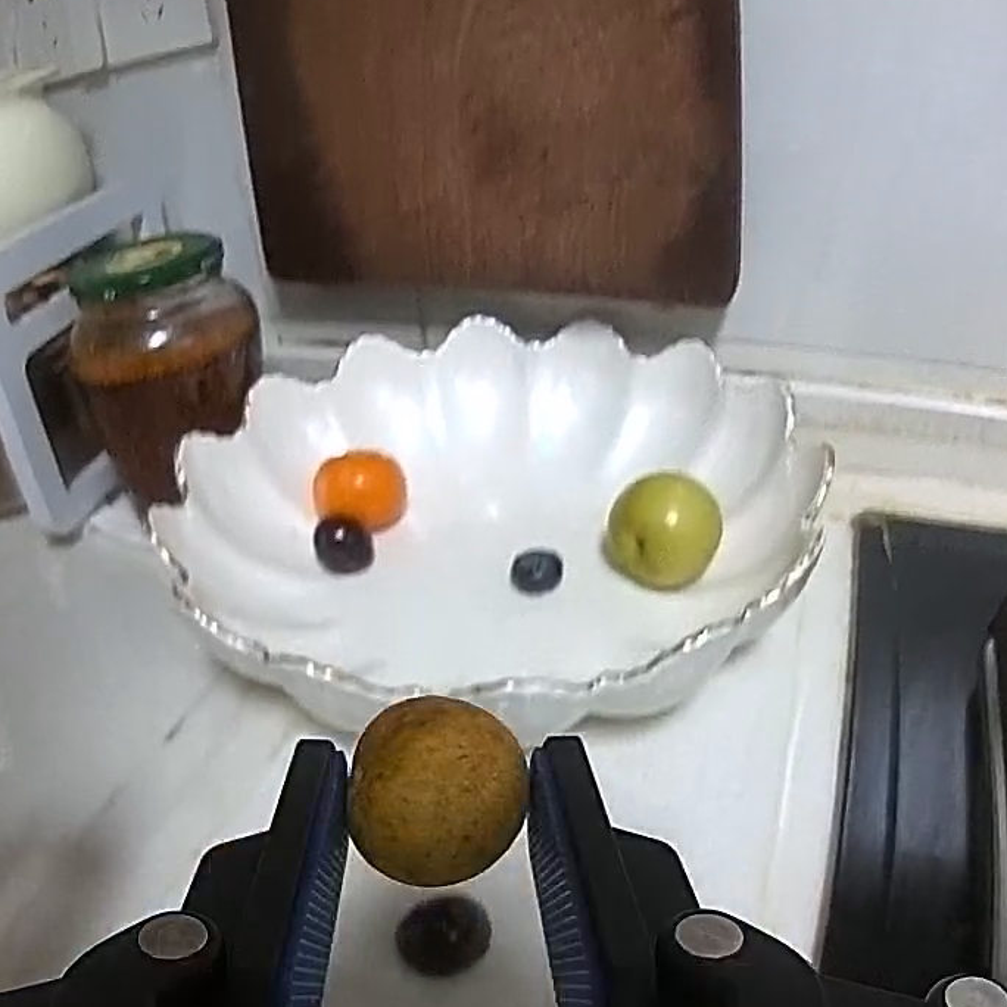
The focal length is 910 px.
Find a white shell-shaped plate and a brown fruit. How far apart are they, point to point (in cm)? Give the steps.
White shell-shaped plate: at (517, 440), depth ≈ 48.6 cm
Brown fruit: at (436, 766), depth ≈ 11.3 cm
Offset across the image ≈ 8.5 cm
Depth offset = 48.6 - 11.3 = 37.3 cm
Straight-line distance = √(offset across the image² + depth offset²) = √(8.5² + 37.3²) = 38.3 cm
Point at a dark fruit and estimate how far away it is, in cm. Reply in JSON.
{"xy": [443, 932], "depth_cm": 25.7}
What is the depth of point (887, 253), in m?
0.40
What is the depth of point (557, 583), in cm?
39.0
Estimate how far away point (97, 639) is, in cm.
41.4
